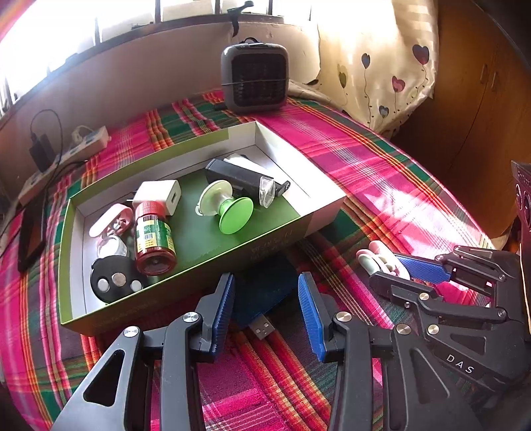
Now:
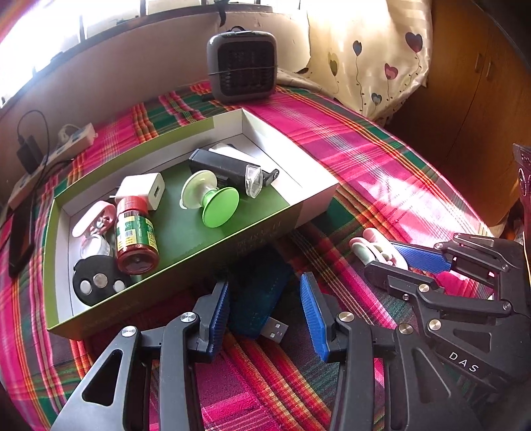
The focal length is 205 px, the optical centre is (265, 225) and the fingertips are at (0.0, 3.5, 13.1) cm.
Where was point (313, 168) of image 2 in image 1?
[322, 181]
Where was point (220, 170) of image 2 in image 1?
[235, 181]
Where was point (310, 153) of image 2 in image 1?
[319, 166]
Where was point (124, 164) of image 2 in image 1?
[140, 170]
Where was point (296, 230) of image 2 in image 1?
[305, 239]
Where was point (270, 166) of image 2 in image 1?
[282, 178]
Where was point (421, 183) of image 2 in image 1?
[424, 195]
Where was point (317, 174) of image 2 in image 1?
[326, 186]
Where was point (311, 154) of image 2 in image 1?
[320, 167]
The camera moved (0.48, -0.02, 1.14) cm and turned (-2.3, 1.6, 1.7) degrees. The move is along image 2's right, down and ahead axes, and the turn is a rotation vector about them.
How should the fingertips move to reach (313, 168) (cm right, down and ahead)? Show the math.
Match in image 1: (322, 181)
Lens distortion: small
With the camera's turn undone = (322, 181) rotated by (2.3, -1.6, -1.7) degrees = (315, 171)
Parallax in y = 171 - 168 = 3 px, too small to triangulate
Depth ~ 15.7 cm
Right of the camera ~ 3.9 cm
Down from the camera ~ -4.5 cm
From the fingertips = (right, down, depth) - fingertips = (3.9, -4.5, 15.7) - (0.0, 3.5, 13.1) = (3.9, -8.0, 2.6) cm
Is that point where the fingertips would close? no
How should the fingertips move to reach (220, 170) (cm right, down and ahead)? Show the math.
Match in image 1: (235, 181)
Lens distortion: small
With the camera's turn undone = (235, 181) rotated by (2.3, -1.6, -1.7) degrees = (227, 173)
Parallax in x = 227 - 220 = 7 px, too small to triangulate
Depth ~ 15.8 cm
Right of the camera ~ -3.6 cm
Down from the camera ~ -4.4 cm
From the fingertips = (right, down, depth) - fingertips = (-3.6, -4.4, 15.8) - (0.0, 3.5, 13.1) = (-3.6, -7.9, 2.7) cm
Is that point where the fingertips would close? no
